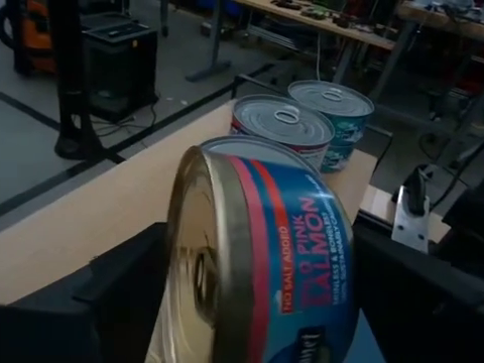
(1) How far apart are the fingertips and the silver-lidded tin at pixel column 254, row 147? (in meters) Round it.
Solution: About 0.11 metres.
